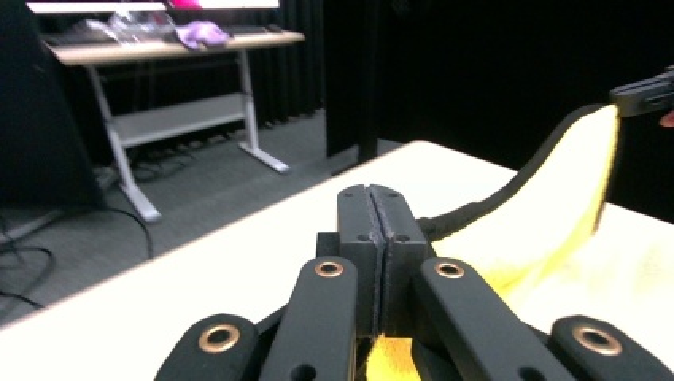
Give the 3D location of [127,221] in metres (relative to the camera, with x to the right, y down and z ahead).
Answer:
(-1.012, 0.148, 1.660)

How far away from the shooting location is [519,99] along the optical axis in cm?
124.9

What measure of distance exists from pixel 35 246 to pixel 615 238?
1991 mm

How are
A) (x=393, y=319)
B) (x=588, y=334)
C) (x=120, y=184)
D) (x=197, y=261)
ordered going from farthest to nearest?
(x=120, y=184)
(x=197, y=261)
(x=393, y=319)
(x=588, y=334)

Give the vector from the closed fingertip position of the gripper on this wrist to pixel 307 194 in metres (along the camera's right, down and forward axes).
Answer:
(-0.057, -0.002, 0.441)

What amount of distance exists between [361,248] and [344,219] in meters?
0.01

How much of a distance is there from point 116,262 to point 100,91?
780 millimetres

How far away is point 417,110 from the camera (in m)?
1.69

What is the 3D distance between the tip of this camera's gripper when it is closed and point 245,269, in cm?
32.9

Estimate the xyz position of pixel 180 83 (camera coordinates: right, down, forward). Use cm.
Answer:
(-89.4, -61.4, 196.0)

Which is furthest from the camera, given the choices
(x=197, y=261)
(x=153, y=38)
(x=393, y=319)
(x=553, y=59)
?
(x=153, y=38)

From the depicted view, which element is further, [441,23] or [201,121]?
[201,121]

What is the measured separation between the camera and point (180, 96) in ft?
6.51

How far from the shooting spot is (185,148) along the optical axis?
92.78 inches

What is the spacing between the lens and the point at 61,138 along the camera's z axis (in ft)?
4.34

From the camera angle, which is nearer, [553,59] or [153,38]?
[553,59]

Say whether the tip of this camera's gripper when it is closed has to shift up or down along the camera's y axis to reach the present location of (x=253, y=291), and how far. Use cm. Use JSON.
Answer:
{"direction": "down", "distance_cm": 10.3}

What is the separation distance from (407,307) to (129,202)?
6.683 feet

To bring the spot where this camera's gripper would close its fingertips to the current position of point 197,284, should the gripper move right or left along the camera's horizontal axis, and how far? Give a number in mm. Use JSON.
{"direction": "left", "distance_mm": 166}

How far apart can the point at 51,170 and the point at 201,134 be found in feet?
3.50

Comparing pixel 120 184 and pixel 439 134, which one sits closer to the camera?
pixel 439 134

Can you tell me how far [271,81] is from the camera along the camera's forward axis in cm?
263.6

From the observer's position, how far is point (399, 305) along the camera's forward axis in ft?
0.27

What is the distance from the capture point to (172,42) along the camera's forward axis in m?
1.42

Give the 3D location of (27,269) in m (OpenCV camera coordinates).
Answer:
(-1.245, 0.315, 1.378)

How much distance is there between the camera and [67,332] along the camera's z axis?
0.33 metres

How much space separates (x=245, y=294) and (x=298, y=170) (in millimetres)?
1772
